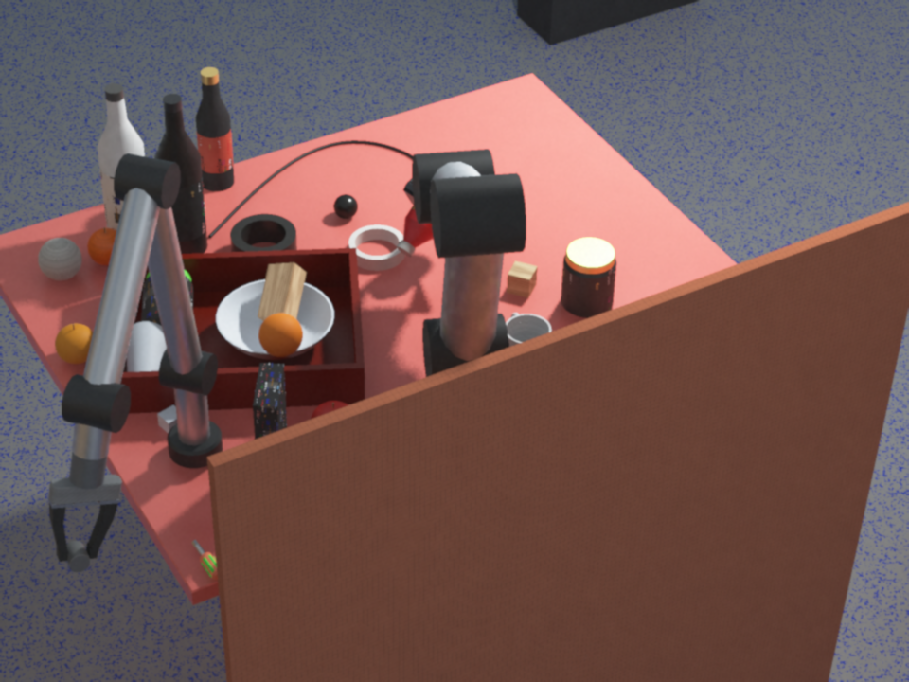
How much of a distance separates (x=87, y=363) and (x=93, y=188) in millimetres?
2526

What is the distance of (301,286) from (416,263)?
0.796 feet

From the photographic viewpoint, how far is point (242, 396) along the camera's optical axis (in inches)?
121.56

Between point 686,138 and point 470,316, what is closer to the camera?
point 470,316

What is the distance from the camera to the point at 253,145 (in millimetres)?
5148

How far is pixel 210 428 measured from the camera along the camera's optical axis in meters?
3.019

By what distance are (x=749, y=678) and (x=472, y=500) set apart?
2.988ft

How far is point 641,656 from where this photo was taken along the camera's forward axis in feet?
10.585

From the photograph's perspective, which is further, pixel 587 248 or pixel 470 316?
pixel 587 248

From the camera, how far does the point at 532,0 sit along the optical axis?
5536mm

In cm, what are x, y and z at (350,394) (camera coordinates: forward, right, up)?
(310.3, -16.1, -8.3)

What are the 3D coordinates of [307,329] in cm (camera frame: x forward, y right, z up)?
(323.9, -23.9, 1.9)

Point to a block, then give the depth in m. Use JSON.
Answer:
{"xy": [281, 290], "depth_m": 3.206}

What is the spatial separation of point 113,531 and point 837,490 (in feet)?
5.208

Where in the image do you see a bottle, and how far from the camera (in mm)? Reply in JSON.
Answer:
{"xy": [190, 179], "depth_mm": 3284}

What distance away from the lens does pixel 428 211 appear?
306.9cm

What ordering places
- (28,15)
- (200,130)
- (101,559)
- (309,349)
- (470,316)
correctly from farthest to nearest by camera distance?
(28,15) > (101,559) > (200,130) > (309,349) > (470,316)

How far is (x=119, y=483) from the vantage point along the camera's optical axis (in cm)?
260.6

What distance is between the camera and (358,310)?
124.97 inches
